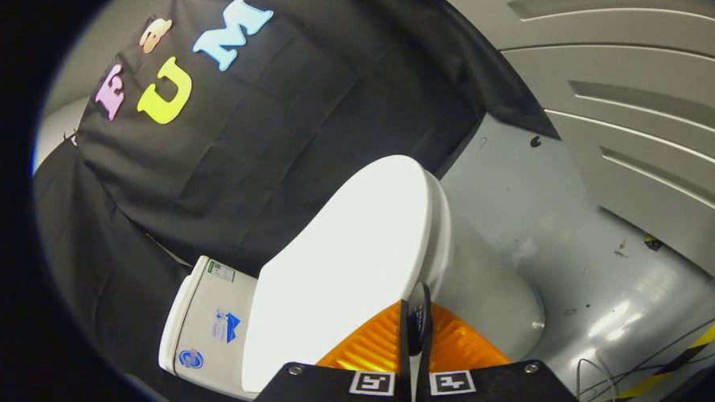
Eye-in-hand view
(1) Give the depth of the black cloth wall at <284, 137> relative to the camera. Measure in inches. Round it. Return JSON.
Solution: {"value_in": 40}
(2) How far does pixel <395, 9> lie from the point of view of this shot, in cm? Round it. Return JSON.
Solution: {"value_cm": 78}
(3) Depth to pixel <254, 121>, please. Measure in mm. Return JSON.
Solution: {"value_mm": 979}
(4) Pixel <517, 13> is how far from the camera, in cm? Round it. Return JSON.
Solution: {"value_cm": 14}
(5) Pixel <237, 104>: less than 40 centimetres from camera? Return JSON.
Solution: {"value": false}
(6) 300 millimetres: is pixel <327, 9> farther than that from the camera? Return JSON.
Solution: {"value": true}
